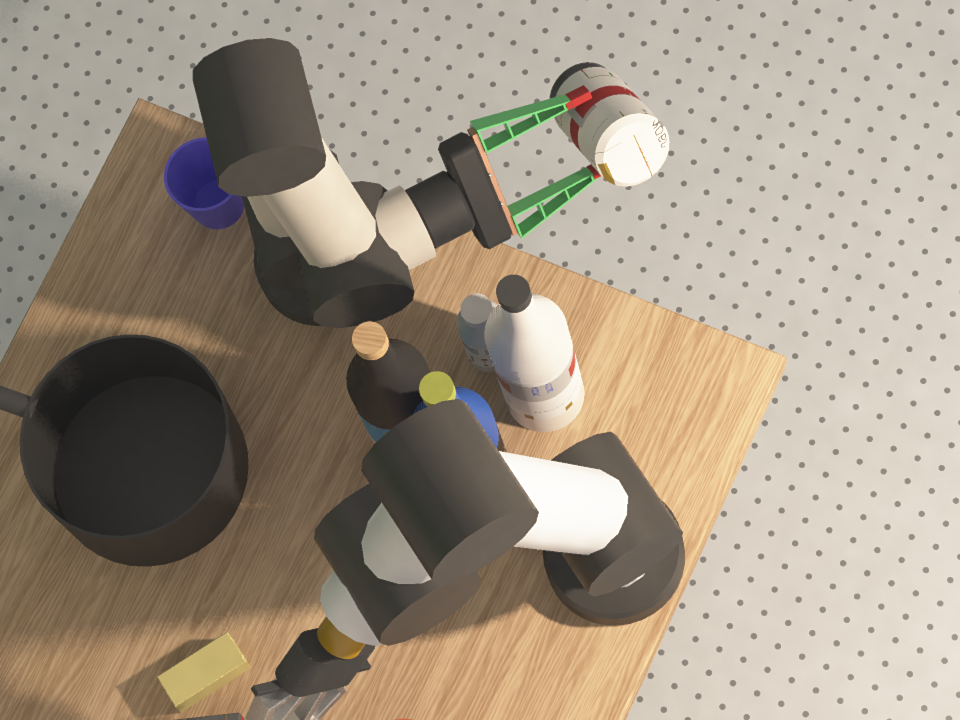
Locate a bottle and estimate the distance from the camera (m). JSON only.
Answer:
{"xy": [533, 357], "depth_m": 2.800}

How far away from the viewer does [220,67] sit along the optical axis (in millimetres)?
2685

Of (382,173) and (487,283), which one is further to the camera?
(382,173)

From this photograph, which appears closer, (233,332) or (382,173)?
(233,332)

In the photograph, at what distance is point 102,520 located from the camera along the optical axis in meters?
3.01

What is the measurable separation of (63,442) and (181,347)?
0.609 ft

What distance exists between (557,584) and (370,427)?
230mm

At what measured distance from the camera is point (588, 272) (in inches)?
145.84

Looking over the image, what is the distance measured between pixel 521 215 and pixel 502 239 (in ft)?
2.68

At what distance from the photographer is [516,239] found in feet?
12.23

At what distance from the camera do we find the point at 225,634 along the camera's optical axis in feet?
9.62

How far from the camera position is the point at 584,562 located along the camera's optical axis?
108.35 inches

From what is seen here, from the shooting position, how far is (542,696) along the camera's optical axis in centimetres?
291.0

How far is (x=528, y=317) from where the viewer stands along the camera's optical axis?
2.75m

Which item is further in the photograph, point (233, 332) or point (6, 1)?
point (6, 1)

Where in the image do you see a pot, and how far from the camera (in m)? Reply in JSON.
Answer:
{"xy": [132, 449], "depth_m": 3.028}

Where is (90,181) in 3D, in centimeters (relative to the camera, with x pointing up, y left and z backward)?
(21.8, 47.7, -381.4)

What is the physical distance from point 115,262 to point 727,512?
2.824 ft

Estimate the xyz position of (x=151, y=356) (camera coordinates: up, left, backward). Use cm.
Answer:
(0.3, 31.5, -299.3)
